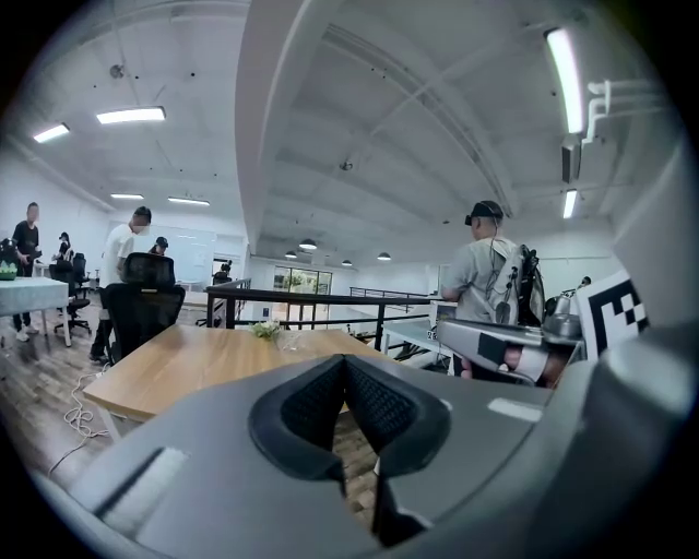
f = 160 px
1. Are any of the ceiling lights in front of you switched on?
Yes, several of the ceiling lights are on.
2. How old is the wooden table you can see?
I can't tell its age from the photo.
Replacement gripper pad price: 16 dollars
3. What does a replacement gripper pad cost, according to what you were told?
16 dollars.
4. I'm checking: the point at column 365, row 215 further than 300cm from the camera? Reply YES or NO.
YES
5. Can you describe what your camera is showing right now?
It's a fisheye view of a bright, white-walled workspace with several people, a wooden table, black office chairs and a dark railing, with grey gripper parts in the foreground.
